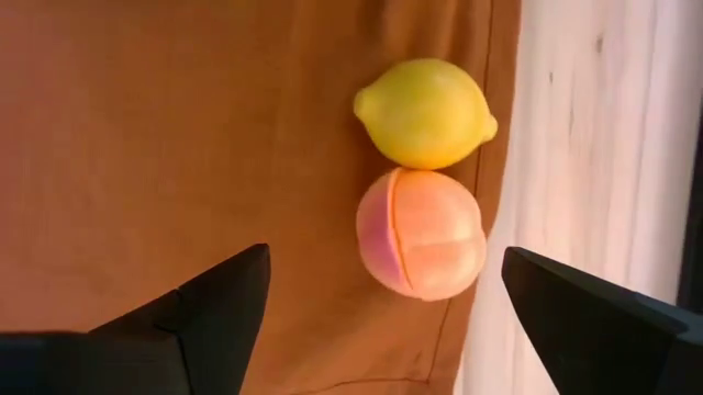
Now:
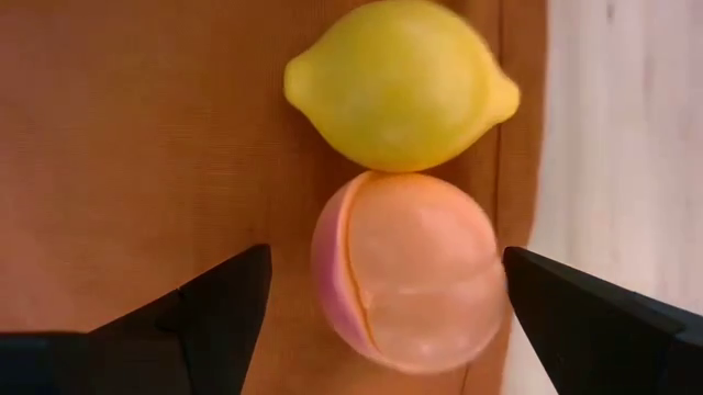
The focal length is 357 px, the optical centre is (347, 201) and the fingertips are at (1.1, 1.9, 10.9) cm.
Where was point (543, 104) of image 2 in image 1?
[508, 135]
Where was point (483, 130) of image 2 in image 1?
[476, 147]
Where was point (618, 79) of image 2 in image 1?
[554, 121]
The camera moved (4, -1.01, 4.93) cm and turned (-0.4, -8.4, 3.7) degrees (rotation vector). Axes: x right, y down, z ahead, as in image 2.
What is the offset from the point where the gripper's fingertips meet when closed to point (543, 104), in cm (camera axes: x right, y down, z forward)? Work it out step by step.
Same point in image 1: (508, 135)
Lens distortion: small
With the camera's turn undone = (508, 135) rotated by (0.4, 8.4, -3.7) degrees = (571, 114)
Shift in x = 571 - 543 = 28 px
Pixels from centre = 571 - 347 = 224 px
Depth = (focal length * move right - pixels from centre * move ahead) / shift = (357 * 4 - 224 * 4.93) / 28 = (1428 - 1104.32) / 28 = 323.68 / 28 = 11.6 cm
Right of the camera = (x - centre x) * depth / focal length = (543 - 347) * 11.6 / 357 = 6.4 cm
Down from the camera = (y - centre y) * depth / focal length = (104 - 201) * 11.6 / 357 = -3.2 cm
Offset = (right, down, depth) - fingertips = (6.4, -3.2, 11.6) - (1.1, 1.9, 10.9) = (5.3, -5.1, 0.7) cm
Between the fingers? no
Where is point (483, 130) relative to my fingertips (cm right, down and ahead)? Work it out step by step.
Same point in image 1: (476, 147)
Lens distortion: small
With the camera's turn undone = (476, 147) rotated by (0.4, 8.4, -3.7) degrees = (535, 130)
Shift in x = 535 - 483 = 52 px
Pixels from centre = 535 - 347 = 188 px
Depth = (focal length * move right - pixels from centre * move ahead) / shift = (357 * 4 - 188 * 4.93) / 52 = (1428 - 926.84) / 52 = 501.16 / 52 = 9.6 cm
Right of the camera = (x - centre x) * depth / focal length = (483 - 347) * 9.6 / 357 = 3.7 cm
Down from the camera = (y - centre y) * depth / focal length = (130 - 201) * 9.6 / 357 = -1.9 cm
Offset = (right, down, depth) - fingertips = (3.7, -1.9, 9.6) - (1.1, 1.9, 10.9) = (2.6, -3.8, -1.3) cm
Between the fingers? no
